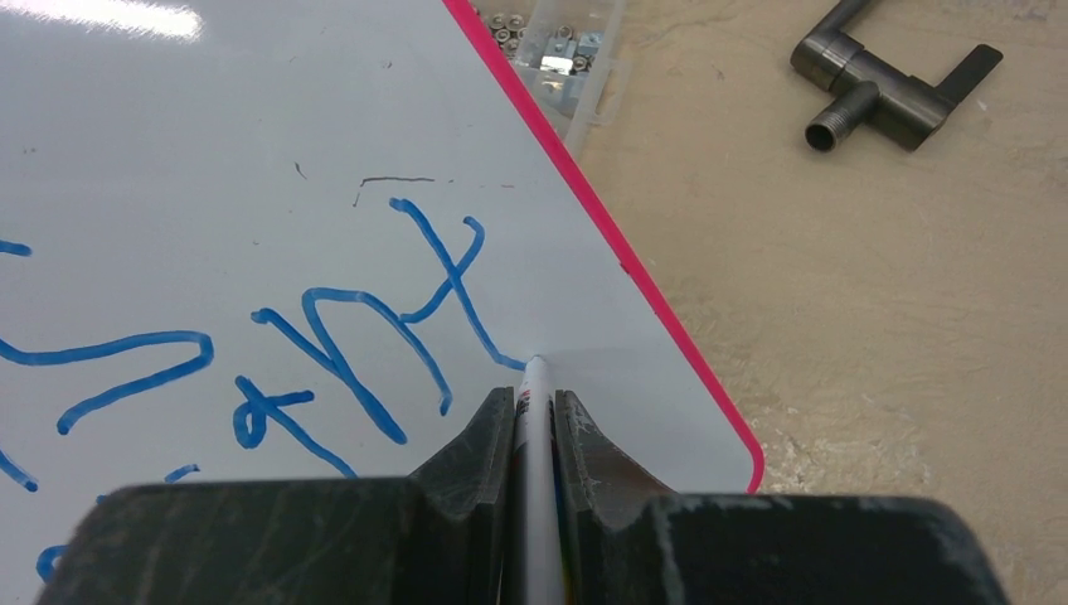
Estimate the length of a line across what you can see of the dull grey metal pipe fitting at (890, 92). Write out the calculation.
Real size ≈ 8.6 cm
Edge pixels: (793, 55), (948, 115)
Size in the image = √((948 − 793)² + (115 − 55)²) = 166 px
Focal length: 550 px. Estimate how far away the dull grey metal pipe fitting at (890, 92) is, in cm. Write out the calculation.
Depth = focal length × real size ÷ size in the image = 550 × 8.6 ÷ 166 = 28.5 cm
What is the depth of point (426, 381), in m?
0.169
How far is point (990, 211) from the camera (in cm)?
28.8
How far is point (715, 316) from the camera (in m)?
0.296
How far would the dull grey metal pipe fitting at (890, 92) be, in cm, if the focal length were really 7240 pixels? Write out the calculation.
Depth = focal length × real size ÷ size in the image = 7240 × 8.6 ÷ 166 = 375.1 cm
